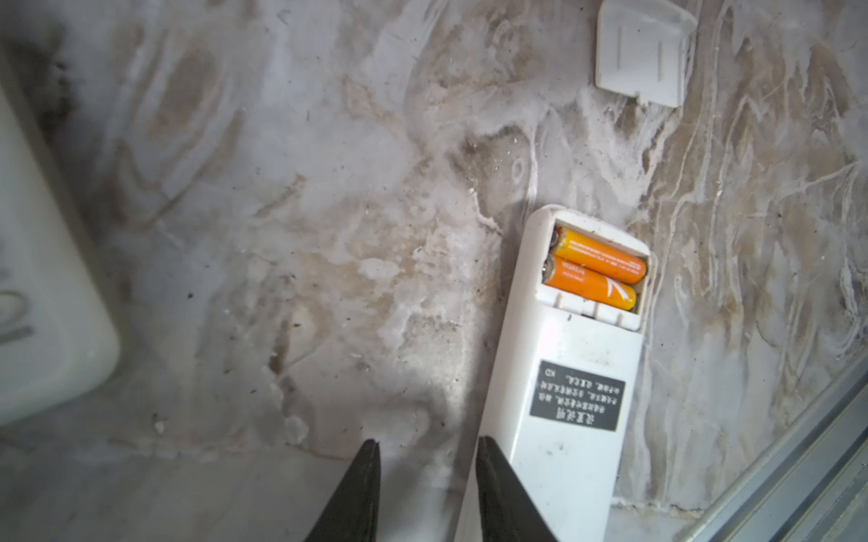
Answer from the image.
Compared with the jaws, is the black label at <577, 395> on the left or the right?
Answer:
right
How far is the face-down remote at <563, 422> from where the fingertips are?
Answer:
0.05 m
